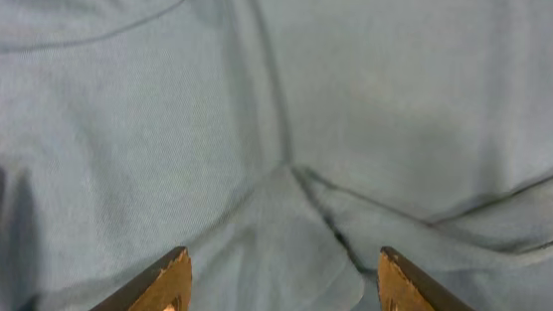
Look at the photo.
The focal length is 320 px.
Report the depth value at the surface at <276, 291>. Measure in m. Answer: Approximately 0.196 meters.
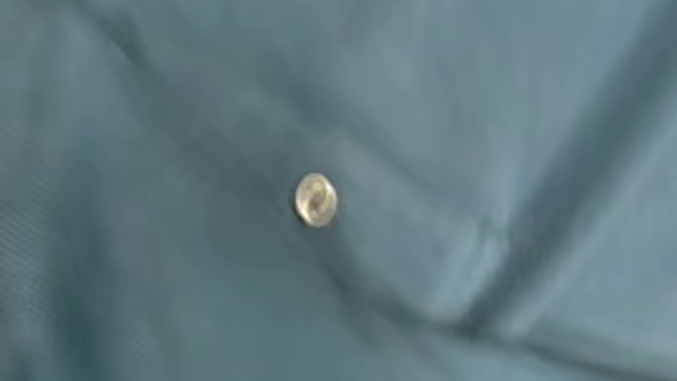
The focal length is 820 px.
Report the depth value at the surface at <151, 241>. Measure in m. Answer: Approximately 0.182 meters.
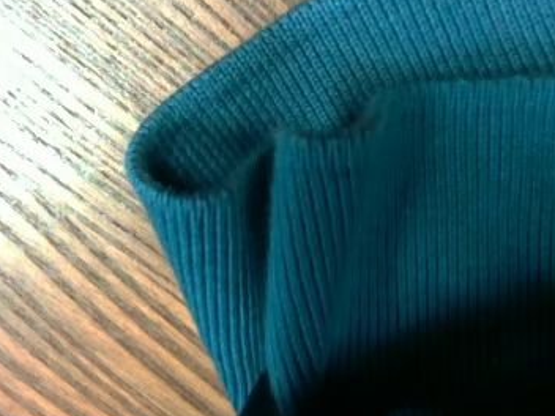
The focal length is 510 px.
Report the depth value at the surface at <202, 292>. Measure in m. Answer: Approximately 0.087 meters.
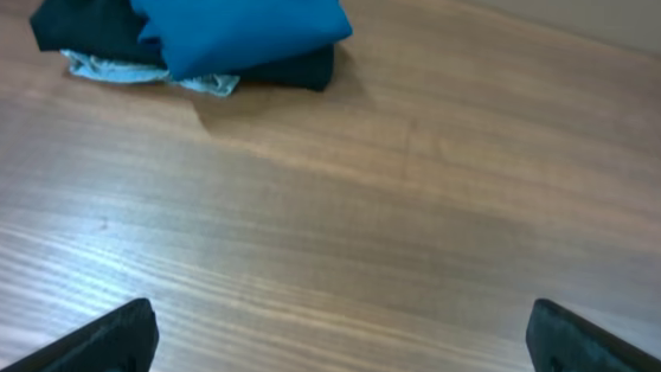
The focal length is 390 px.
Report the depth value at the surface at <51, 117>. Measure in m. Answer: Approximately 0.381 meters.
